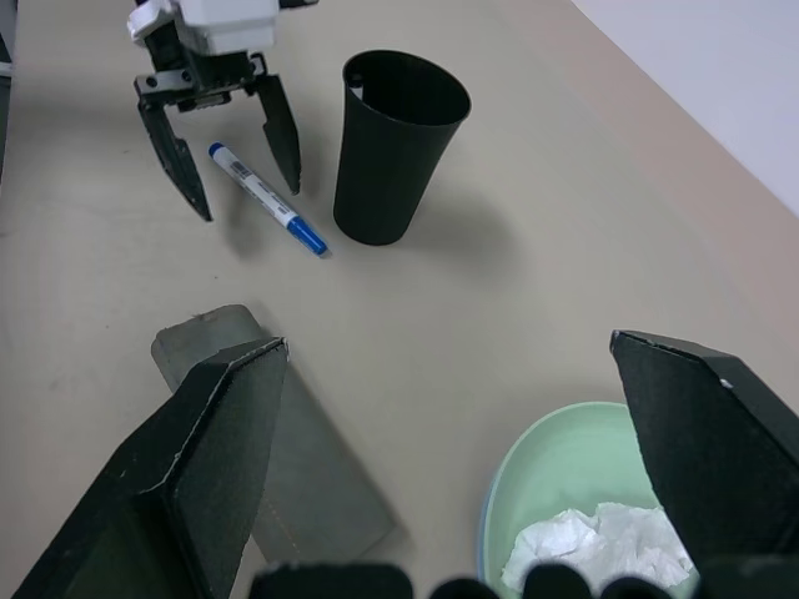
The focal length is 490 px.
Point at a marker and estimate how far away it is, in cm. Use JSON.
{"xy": [267, 197], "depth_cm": 34.8}
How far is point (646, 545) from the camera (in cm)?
25.8
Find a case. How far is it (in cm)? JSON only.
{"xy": [300, 473], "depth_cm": 23.7}
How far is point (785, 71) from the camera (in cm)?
55.9
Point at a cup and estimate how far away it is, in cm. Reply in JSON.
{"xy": [393, 142], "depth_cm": 29.2}
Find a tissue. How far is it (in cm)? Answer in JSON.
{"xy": [599, 543], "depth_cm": 25.5}
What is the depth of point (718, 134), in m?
0.635
